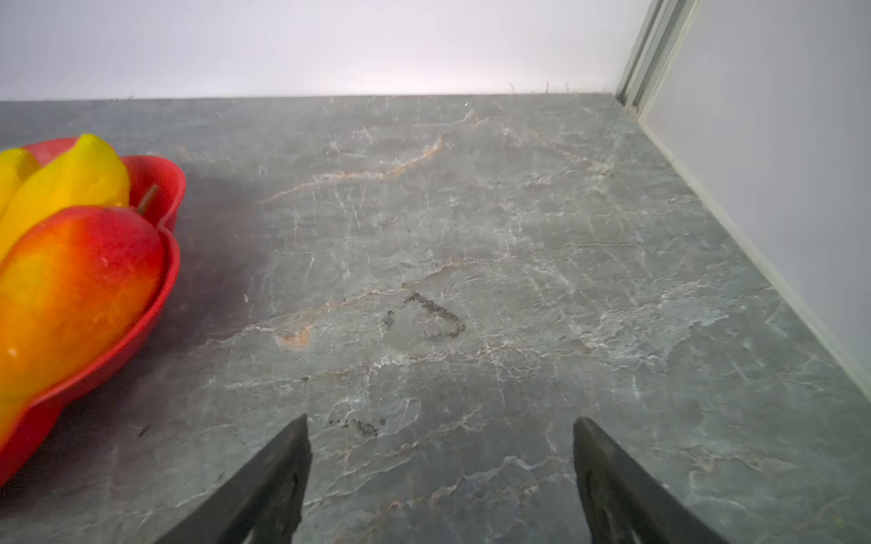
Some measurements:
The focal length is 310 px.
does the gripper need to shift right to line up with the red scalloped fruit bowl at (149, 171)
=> No.
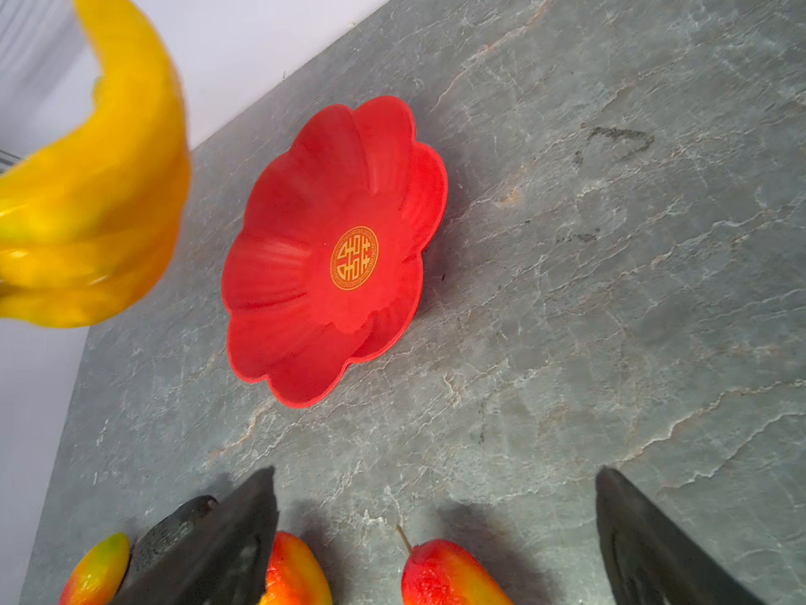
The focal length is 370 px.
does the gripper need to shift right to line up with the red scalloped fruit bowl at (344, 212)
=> No.
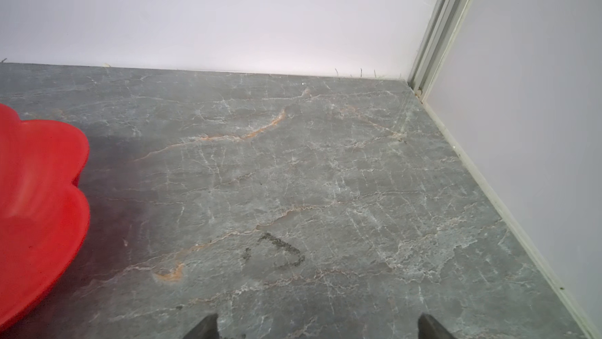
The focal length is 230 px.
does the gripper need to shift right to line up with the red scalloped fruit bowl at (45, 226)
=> No.
